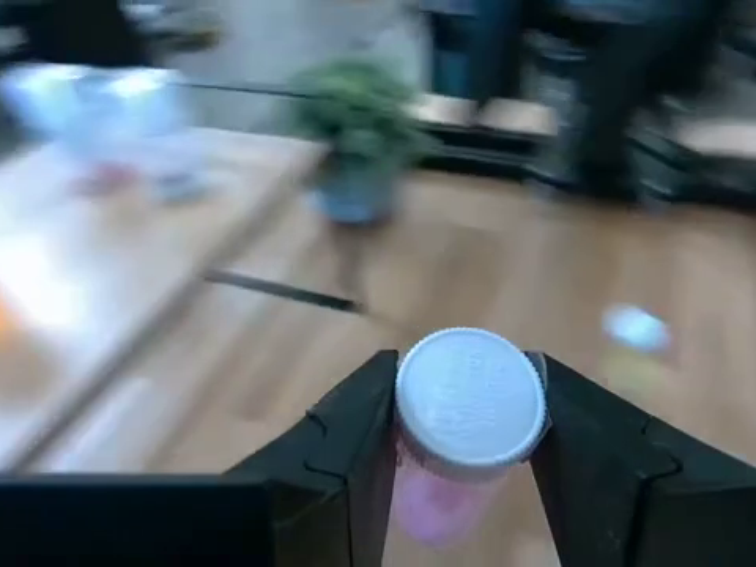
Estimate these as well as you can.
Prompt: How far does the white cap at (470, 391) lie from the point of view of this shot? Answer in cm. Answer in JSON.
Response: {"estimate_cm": 9.0}

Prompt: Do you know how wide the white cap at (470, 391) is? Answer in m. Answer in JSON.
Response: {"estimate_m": 0.025}

